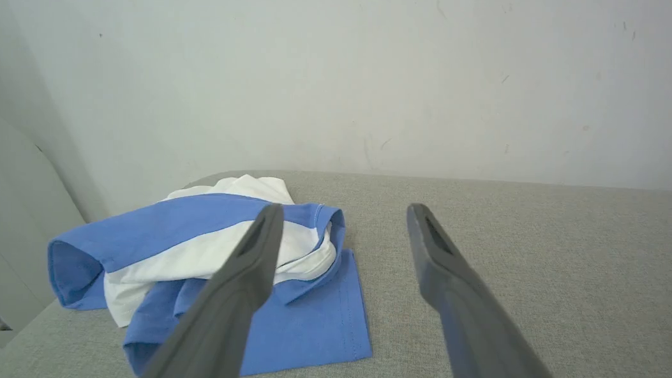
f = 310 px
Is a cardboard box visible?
No.
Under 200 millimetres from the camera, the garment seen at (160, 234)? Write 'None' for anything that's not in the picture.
No.
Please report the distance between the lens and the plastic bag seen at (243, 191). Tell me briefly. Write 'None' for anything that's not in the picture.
None
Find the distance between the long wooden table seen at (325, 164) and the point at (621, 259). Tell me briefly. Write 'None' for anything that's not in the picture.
None
